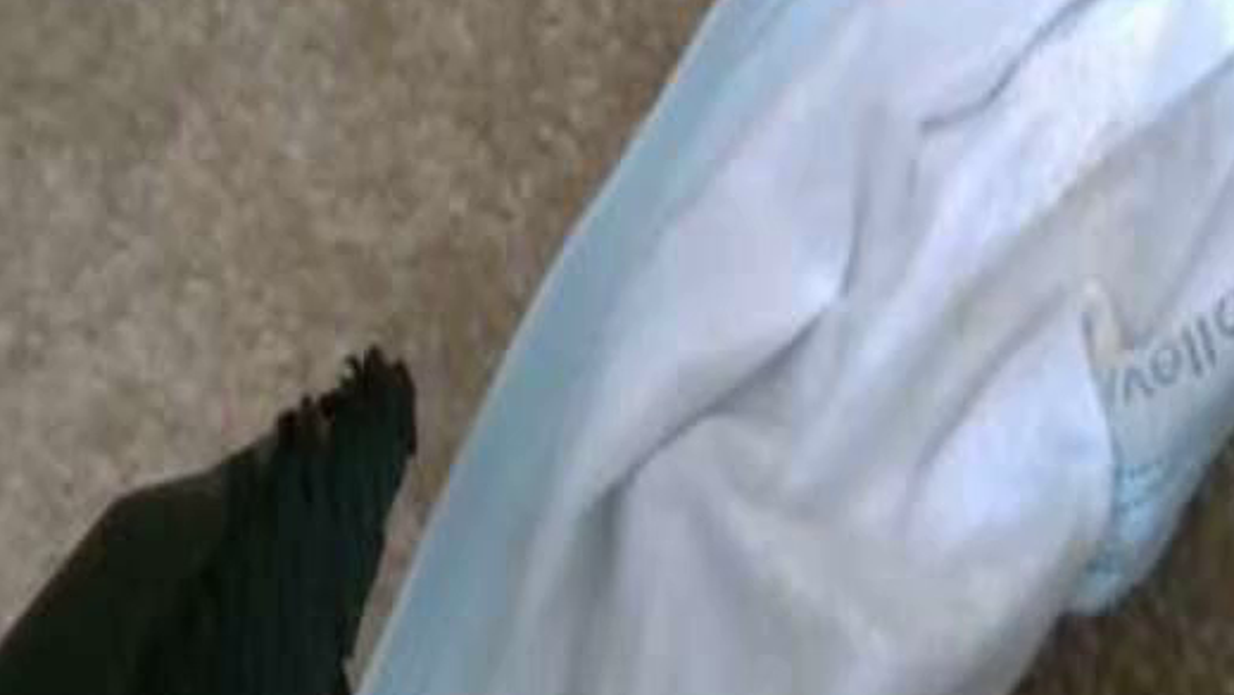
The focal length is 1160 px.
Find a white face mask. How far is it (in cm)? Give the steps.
Position in the image: (840, 553)
Endpoints: (562, 252), (1071, 616)
Size in the image = √((1071 - 562)² + (616 - 252)²) = 626 px
Physical size ≈ 6.4 cm
Distance from the camera = focal length × physical size / size in the image = 1160 × 6.4 / 626 = 11.9 cm
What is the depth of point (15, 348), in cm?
16.0
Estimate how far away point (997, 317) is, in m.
0.123
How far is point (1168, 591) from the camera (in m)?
0.138
